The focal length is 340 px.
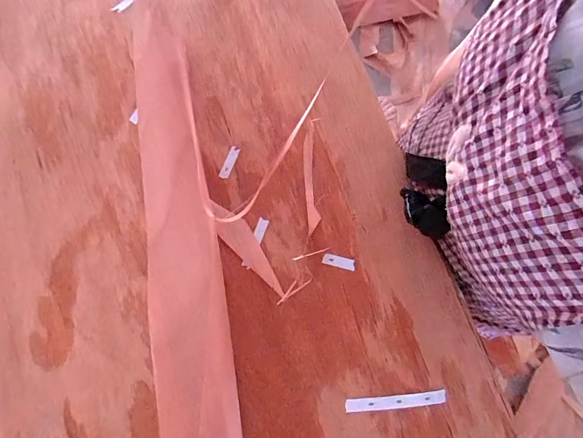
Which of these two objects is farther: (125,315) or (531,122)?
(125,315)

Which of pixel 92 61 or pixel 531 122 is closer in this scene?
pixel 531 122

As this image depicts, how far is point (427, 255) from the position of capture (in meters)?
0.442

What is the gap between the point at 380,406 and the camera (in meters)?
0.400

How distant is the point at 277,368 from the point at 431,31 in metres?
1.589

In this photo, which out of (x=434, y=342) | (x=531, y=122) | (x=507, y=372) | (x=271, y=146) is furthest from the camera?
(x=507, y=372)

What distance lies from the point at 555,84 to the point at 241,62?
418 mm

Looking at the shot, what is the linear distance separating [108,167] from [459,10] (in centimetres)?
165.8

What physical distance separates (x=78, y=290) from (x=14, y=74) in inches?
13.59

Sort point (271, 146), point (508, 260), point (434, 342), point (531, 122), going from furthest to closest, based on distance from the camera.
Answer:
point (271, 146) → point (434, 342) → point (508, 260) → point (531, 122)

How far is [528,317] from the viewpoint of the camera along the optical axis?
24.9 centimetres

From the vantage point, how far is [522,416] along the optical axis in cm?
105.8

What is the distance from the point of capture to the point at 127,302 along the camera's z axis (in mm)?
440

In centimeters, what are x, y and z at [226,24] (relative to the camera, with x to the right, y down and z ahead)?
(-10.2, -30.5, 53.2)

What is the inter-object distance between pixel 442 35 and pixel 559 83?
1536 millimetres

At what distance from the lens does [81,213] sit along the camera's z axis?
1.532ft

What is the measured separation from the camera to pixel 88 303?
44.3cm

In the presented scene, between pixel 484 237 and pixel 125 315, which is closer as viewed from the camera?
pixel 484 237

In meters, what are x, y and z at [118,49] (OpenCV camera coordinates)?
(-0.266, -0.260, 0.522)

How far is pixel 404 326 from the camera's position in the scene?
42.3 cm

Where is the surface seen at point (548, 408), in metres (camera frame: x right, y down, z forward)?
(0.801, 0.590, 1.060)

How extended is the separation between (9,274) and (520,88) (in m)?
0.587

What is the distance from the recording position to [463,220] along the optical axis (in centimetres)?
27.0
